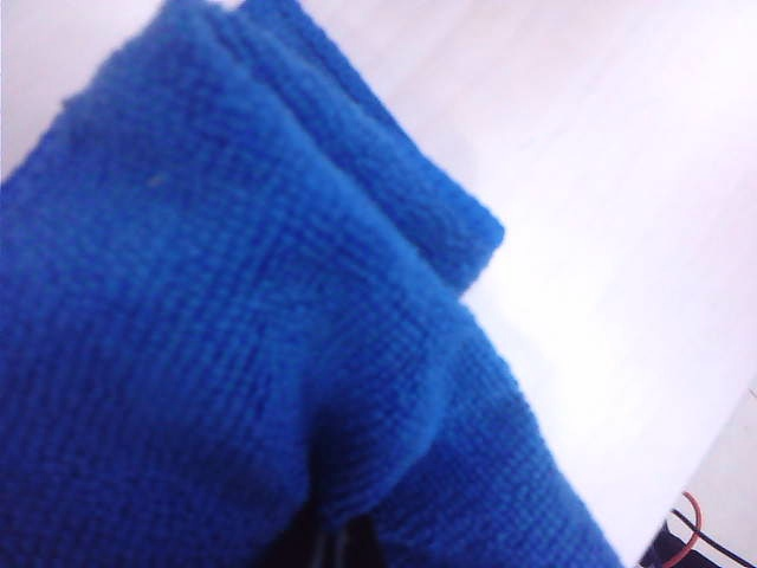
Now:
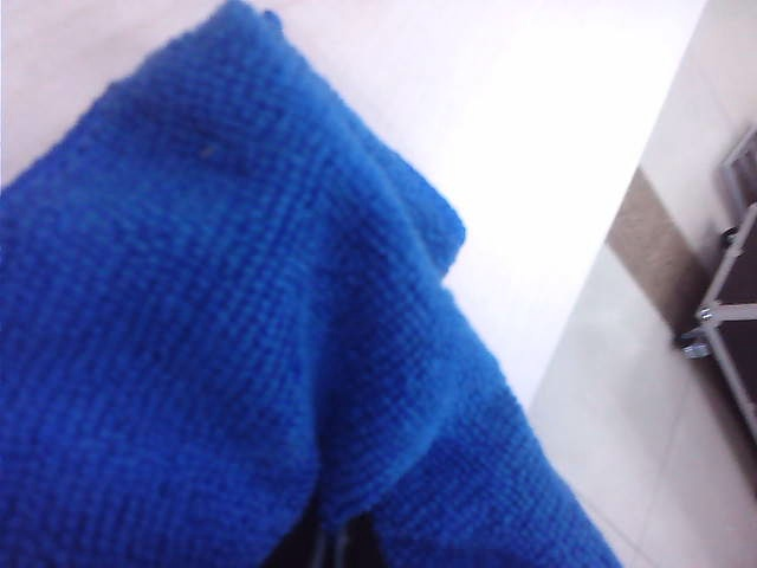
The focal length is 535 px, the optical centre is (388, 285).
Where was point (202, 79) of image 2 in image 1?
moved
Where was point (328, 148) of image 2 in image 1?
moved
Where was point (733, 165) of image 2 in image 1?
out of view
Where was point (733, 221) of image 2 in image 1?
out of view
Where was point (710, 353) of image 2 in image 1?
out of view
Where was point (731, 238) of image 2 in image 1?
out of view
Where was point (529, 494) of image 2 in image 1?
moved
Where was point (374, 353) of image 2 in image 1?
moved
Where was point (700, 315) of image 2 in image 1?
out of view
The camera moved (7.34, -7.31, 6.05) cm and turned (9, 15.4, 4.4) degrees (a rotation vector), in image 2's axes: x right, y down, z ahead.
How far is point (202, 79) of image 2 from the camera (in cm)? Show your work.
In image 1: it moved, so can't triangulate
Estimated depth: about 7.4 cm
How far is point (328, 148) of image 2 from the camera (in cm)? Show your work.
In image 1: it moved, so can't triangulate
Estimated depth: about 7.7 cm
